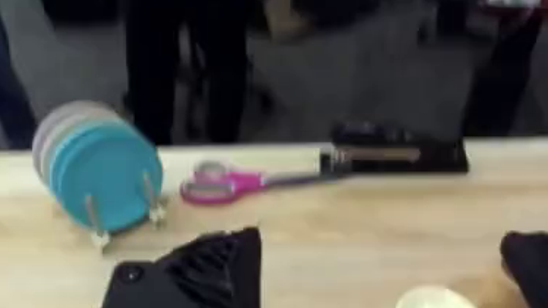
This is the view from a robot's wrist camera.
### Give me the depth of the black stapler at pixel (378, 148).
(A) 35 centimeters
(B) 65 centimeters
B

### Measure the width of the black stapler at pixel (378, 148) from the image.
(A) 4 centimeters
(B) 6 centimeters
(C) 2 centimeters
B

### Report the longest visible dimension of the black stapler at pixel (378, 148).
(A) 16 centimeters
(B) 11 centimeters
A

